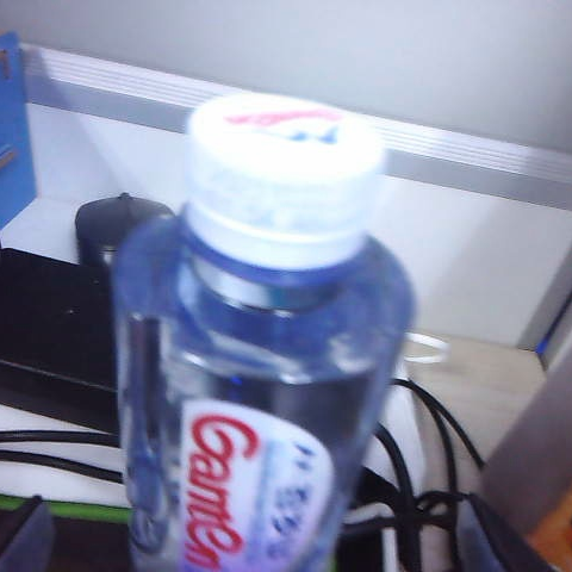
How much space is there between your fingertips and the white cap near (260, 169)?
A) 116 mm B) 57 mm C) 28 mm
B
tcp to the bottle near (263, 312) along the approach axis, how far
11 mm
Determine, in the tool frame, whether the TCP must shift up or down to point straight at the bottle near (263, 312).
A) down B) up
B
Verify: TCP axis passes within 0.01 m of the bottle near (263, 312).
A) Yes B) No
B
